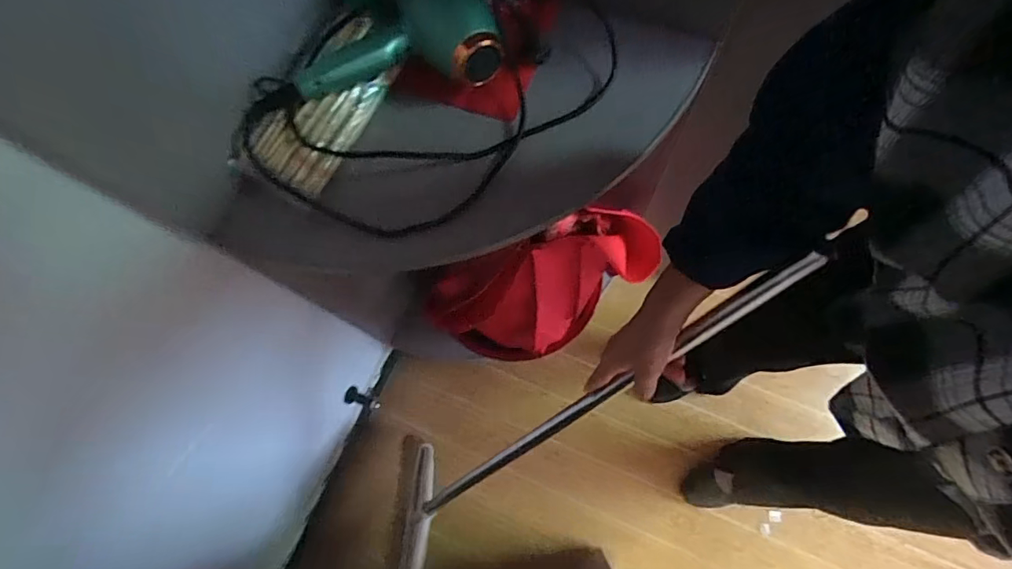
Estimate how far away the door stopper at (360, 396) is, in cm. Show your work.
Edge pixels: (343, 395), (380, 404)
Actual size ≈ 8.1 cm
Apparent size = √((380 - 343)² + (404 - 395)²) = 38 px
Focal length ≈ 490 px
Depth = focal length · actual size / apparent size = 490 · 8.1 / 38 = 104.4 cm
